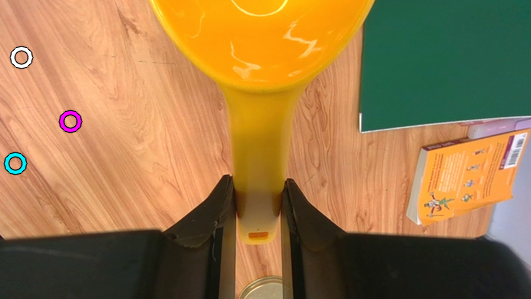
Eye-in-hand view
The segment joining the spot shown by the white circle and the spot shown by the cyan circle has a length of 10.4cm.
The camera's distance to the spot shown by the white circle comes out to 23.5cm.
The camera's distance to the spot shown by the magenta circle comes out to 26.8cm.
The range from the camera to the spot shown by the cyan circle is 26.9cm.
